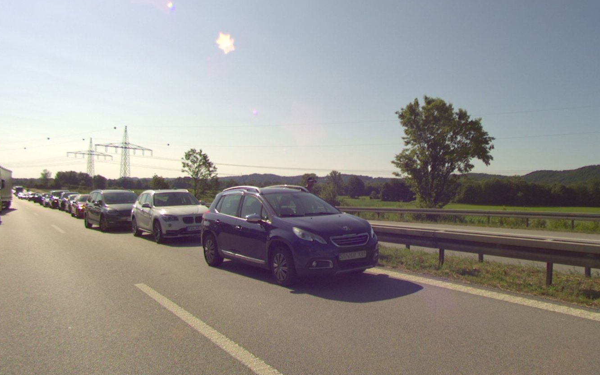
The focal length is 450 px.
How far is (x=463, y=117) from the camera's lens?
29902 mm

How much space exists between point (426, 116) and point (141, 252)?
22887 millimetres

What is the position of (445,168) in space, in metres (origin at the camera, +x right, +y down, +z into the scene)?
(9.86, -1.27, 30.18)

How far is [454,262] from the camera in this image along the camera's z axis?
8.57 m

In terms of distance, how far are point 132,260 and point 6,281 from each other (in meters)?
2.55

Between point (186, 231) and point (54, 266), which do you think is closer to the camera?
point (54, 266)

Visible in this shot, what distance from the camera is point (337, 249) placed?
6651mm

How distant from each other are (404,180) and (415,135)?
10.7 feet

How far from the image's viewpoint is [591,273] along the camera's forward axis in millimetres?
7276

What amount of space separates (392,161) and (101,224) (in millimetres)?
19883

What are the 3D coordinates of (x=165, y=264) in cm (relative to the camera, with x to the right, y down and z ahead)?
(-277, 155, 942)

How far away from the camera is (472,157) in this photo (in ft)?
93.5

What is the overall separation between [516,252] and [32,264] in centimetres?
950

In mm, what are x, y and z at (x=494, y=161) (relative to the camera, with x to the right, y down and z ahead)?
(12516, -1633, 28553)

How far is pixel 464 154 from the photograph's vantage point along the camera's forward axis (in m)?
27.6

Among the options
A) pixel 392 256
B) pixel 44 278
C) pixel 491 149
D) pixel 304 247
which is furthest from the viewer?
pixel 491 149

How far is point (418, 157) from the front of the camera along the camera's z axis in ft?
101

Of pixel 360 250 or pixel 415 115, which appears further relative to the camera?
pixel 415 115

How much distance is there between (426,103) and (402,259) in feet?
80.2

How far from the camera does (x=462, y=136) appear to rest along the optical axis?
2974cm

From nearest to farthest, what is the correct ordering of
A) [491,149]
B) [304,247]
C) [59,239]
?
[304,247]
[59,239]
[491,149]

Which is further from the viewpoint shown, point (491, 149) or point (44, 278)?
point (491, 149)

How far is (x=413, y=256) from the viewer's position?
9531 millimetres
